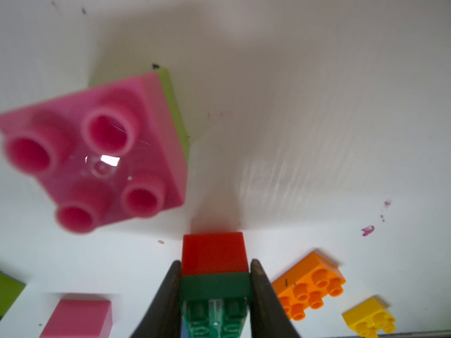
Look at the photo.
* **Euclidean the red brick located at (x=213, y=252)–the dark green brick located at (x=215, y=288):** 0.6 inches
